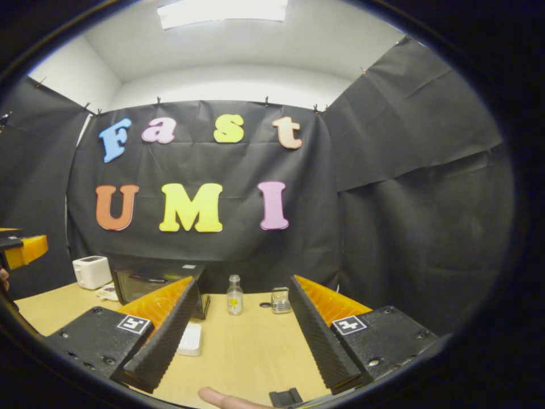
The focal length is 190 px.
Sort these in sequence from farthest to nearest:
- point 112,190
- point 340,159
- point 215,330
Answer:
point 340,159, point 112,190, point 215,330

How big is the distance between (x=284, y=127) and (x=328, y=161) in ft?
1.300

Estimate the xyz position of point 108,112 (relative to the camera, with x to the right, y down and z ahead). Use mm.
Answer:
(-1210, -844, 790)

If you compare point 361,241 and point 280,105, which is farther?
point 280,105

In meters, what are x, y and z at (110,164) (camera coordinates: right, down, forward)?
(-0.978, -0.296, 0.770)

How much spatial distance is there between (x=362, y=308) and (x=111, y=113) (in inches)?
65.66

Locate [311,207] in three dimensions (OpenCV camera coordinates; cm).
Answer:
(23.9, 2.1, 108.3)

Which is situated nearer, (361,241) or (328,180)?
(361,241)

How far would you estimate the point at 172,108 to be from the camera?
980 millimetres

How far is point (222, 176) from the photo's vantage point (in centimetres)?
99.8

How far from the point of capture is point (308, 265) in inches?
39.95

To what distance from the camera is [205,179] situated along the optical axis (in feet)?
3.170

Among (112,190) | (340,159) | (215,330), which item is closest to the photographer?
(215,330)

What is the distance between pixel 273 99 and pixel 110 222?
4.899 feet

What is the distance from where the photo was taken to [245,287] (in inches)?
35.60

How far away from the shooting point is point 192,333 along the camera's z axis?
401 millimetres

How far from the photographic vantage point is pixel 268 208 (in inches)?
40.04

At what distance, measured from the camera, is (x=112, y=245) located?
2.360ft

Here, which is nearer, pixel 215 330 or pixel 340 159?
pixel 215 330

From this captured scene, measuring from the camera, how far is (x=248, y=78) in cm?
150.4

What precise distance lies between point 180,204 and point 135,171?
382 millimetres

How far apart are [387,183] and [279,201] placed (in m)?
0.607

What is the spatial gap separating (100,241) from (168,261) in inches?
18.61
